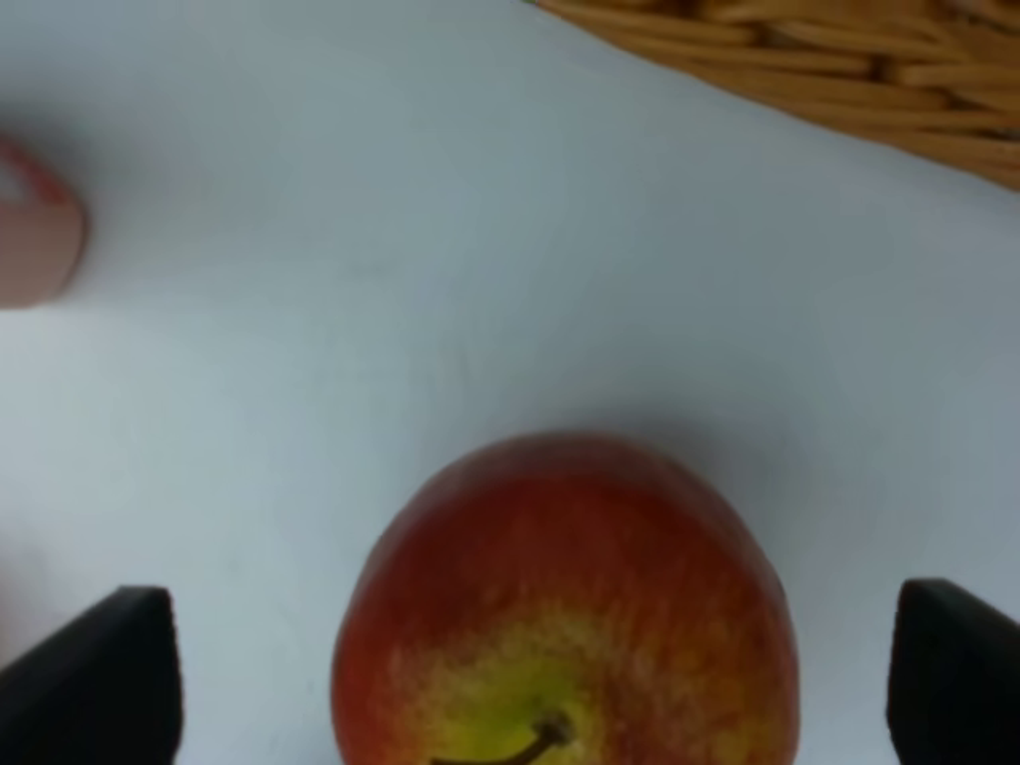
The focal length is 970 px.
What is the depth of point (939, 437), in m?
0.212
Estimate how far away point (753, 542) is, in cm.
17.5
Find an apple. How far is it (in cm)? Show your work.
Position in the image: (568, 604)
Opposite edges: (353, 599), (784, 599)
Size in the image = 784 - 353 = 431 px
True size: about 7.2 cm
Depth = focal length * true size / size in the image = 970 * 7.2 / 431 = 16.2 cm
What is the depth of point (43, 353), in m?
0.223
